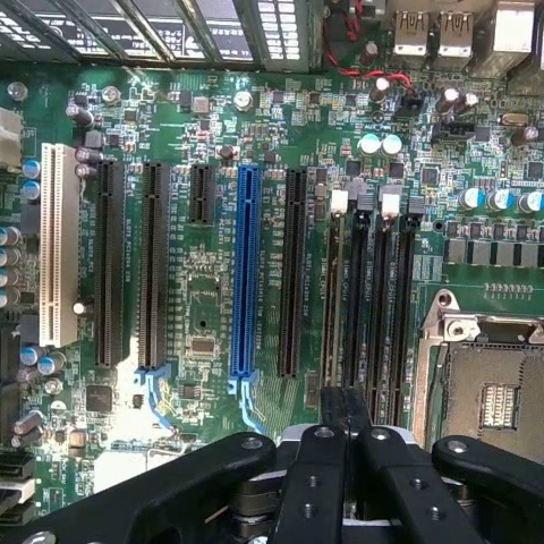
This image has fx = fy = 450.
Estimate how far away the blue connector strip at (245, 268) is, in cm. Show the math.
True size ≈ 9.1 cm
Endpoints: (241, 378), (250, 164)
Size in pixels = √((250 − 241)² + (378 − 164)²) = 214 px
Depth = focal length × true size / size in pixels = 450 × 9.1 / 214 = 19.1 cm
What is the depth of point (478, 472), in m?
0.097
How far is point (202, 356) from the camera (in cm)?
20.1
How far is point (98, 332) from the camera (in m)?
0.191
